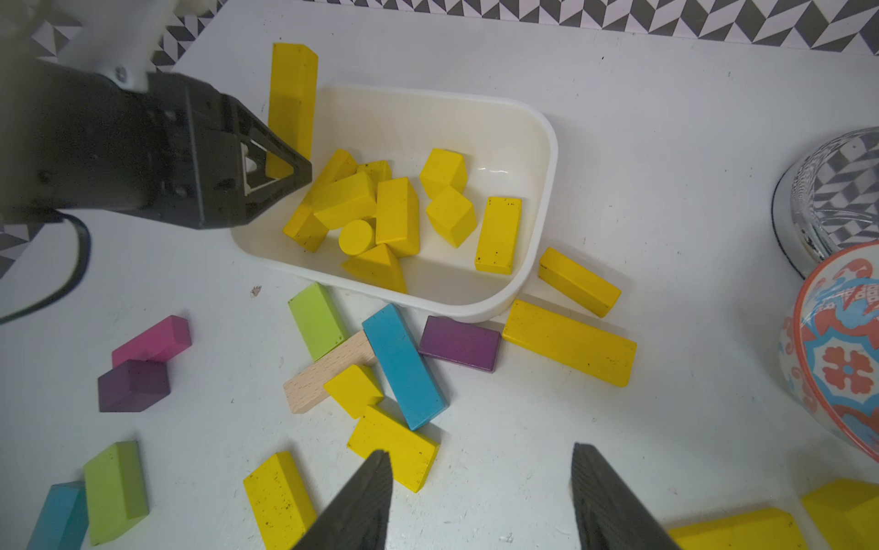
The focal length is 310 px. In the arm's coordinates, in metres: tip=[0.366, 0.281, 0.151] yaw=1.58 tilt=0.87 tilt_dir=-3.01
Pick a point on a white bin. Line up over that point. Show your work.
White bin: at (547, 156)
Spot straight below the gripper: (493, 440)
Offset right in the image ≈ 0.050 m
Offset up in the image ≈ 0.183 m
Image right, in the arm's axes = (cos(yaw), sin(yaw)) = (cos(1.58), sin(1.58)) = (-0.009, 1.000)
Image up, in the arm's axes = (-sin(yaw), cos(yaw)) = (-1.000, -0.009)
Move = offset right × image right + offset up × image up = 0.050 × (-0.009, 1.000) + 0.183 × (-1.000, -0.009) = (-0.183, 0.048) m
New position = tip + move = (0.366, 0.281) + (-0.183, 0.048) = (0.183, 0.329) m
Distance to move = √((-0.183)² + 0.048²) = 0.189 m
Lined up before the move (within 0.02 m)? 0.189 ≥ 0.02, so no
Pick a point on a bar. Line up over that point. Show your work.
Bar: at (292, 95)
Spot straight below the gripper: (493, 440)
Offset right in the image ≈ -0.132 m
Offset up in the image ≈ 0.214 m
Image right, in the arm's axes = (cos(yaw), sin(yaw)) = (cos(1.58), sin(1.58)) = (-0.009, 1.000)
Image up, in the arm's axes = (-sin(yaw), cos(yaw)) = (-1.000, -0.009)
Move = offset right × image right + offset up × image up = -0.132 × (-0.009, 1.000) + 0.214 × (-1.000, -0.009) = (-0.213, -0.134) m
New position = tip + move = (0.366, 0.281) + (-0.213, -0.134) = (0.153, 0.147) m
Distance to move = √((-0.213)² + (-0.134)²) = 0.252 m
Lined up before the move (within 0.02 m)? 0.252 ≥ 0.02, so no
